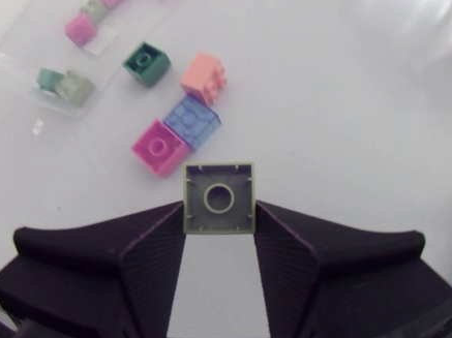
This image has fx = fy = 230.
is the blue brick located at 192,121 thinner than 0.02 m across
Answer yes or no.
No.
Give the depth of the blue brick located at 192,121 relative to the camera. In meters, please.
0.173
